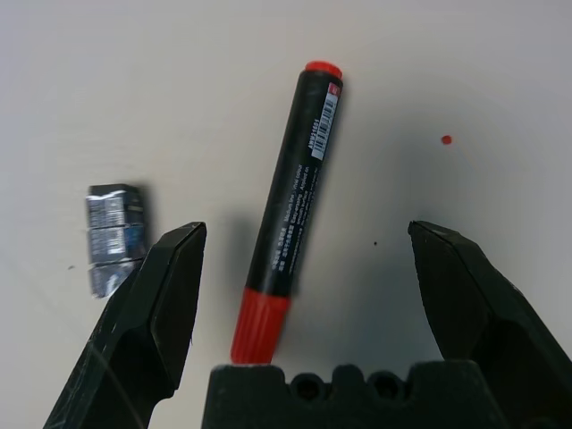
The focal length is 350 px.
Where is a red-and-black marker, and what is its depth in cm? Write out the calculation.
Location: (318, 89)
Opposite edges: (266, 209), (306, 218)
Size in the image = sqrt((306 - 266)**2 + (218 - 209)**2) = 41 px
True size ~ 1.6 cm
Distance = focal length * true size / size in the image = 350 * 1.6 / 41 = 13.7 cm
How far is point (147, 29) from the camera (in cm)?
15.5
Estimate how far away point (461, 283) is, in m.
0.089
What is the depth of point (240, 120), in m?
0.153
